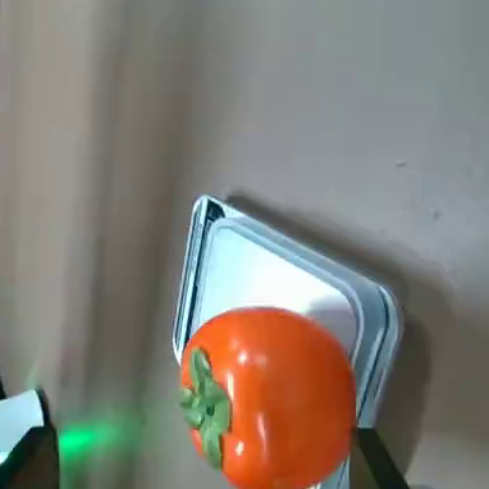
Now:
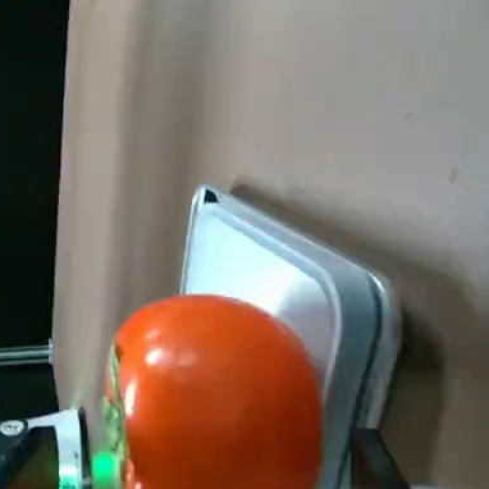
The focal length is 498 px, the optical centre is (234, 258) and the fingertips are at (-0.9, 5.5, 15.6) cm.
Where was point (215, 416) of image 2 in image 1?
[290, 399]
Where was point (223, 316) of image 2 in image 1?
[287, 326]
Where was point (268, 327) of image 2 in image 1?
[315, 331]
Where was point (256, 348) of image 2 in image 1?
[314, 348]
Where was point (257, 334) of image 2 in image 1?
[311, 337]
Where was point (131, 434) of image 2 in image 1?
[233, 414]
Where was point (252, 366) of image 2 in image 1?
[313, 361]
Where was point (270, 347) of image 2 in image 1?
[323, 346]
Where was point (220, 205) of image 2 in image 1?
[234, 220]
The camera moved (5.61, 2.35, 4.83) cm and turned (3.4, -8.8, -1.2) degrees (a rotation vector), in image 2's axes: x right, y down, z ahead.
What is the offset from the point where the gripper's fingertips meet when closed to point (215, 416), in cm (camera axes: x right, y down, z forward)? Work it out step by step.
Match in image 1: (290, 399)
Lens distortion: small
With the camera's turn undone = (290, 399) rotated by (-3.4, 8.8, 1.2) degrees = (368, 438)
Disparity in x = 368 - 215 = 153 px
Pixels from centre = 368 - 234 = 134 px
Depth = (focal length * move right - pixels from centre * move ahead) / disparity = (498 * 5.61 - 134 * 4.83) / 153 = (2793.78 - 647.22) / 153 = 2146.56 / 153 = 14.0 cm
Right of the camera = (x - centre x) * depth / focal length = (215 - 234) * 14.0 / 498 = -0.5 cm
Down from the camera = (y - centre y) * depth / focal length = (416 - 258) * 14.0 / 498 = 4.4 cm
From the fingertips = (right, down, depth) - fingertips = (-0.5, 4.4, 14.0) - (-0.9, 5.5, 15.6) = (0.4, -1.1, -1.6) cm
Between the fingers? maybe
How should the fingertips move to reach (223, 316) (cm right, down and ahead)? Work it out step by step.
Match in image 1: (287, 326)
Lens distortion: small
With the camera's turn undone = (287, 326) rotated by (-3.4, 8.8, 1.2) degrees = (365, 361)
Disparity in x = 365 - 223 = 142 px
Pixels from centre = 365 - 234 = 131 px
Depth = (focal length * move right - pixels from centre * move ahead) / disparity = (498 * 5.61 - 131 * 4.83) / 142 = (2793.78 - 632.73) / 142 = 2161.05 / 142 = 15.2 cm
Right of the camera = (x - centre x) * depth / focal length = (223 - 234) * 15.2 / 498 = -0.3 cm
Down from the camera = (y - centre y) * depth / focal length = (316 - 258) * 15.2 / 498 = 1.8 cm
From the fingertips = (right, down, depth) - fingertips = (-0.3, 1.8, 15.2) - (-0.9, 5.5, 15.6) = (0.6, -3.7, -0.4) cm
Between the fingers? no
